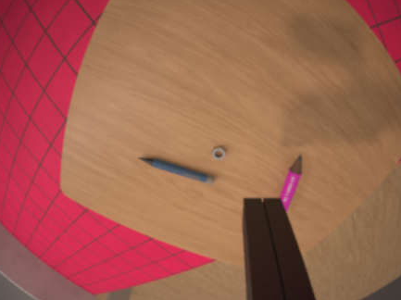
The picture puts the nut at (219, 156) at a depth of 20.7 cm.
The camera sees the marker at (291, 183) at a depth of 20.2 cm.
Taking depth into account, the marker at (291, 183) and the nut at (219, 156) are 8.6 cm apart.
